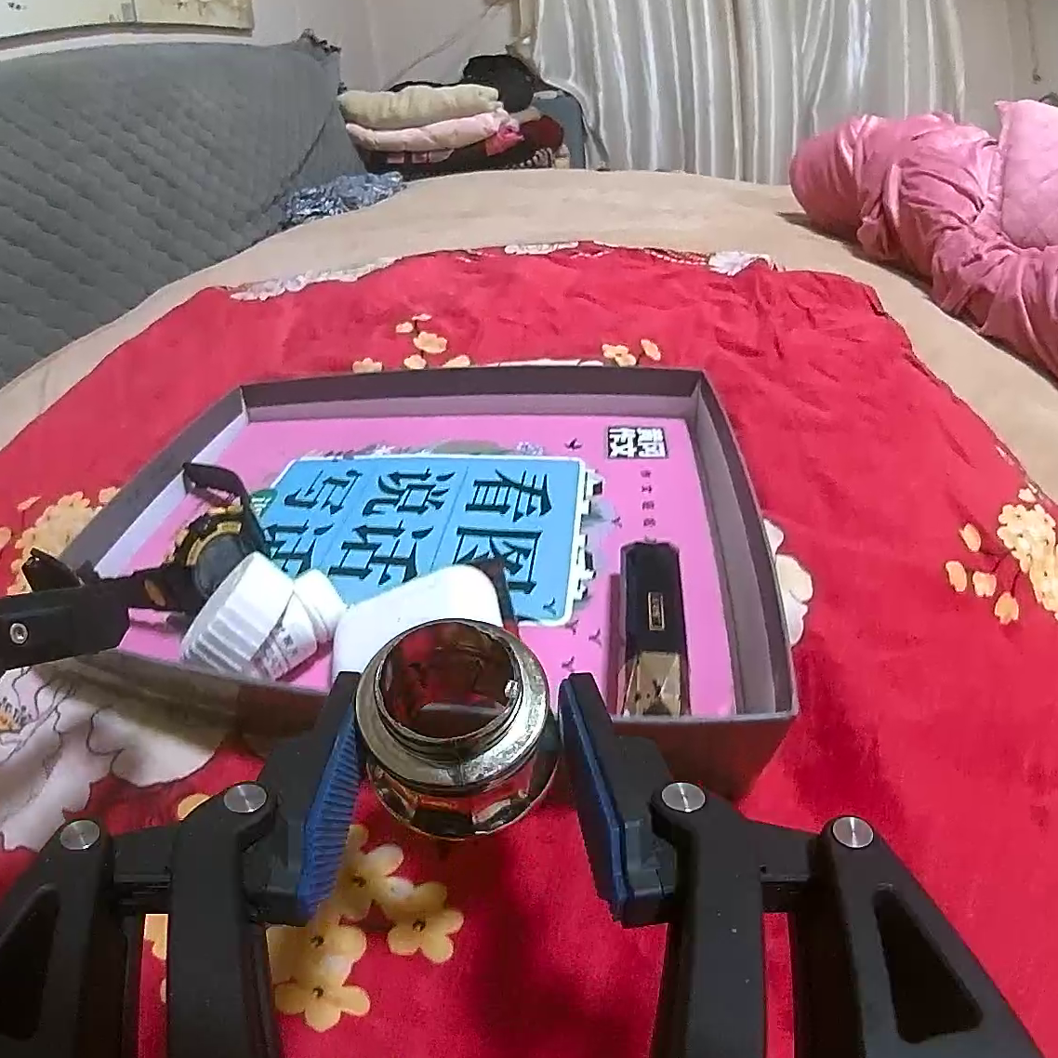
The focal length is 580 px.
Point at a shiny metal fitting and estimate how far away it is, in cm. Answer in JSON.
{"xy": [461, 676], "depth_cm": 11.9}
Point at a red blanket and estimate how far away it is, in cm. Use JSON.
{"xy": [508, 1011], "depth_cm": 11.3}
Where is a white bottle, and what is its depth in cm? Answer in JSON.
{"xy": [265, 622], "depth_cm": 18.1}
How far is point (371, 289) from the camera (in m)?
0.532
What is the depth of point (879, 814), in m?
0.130
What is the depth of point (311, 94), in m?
1.265
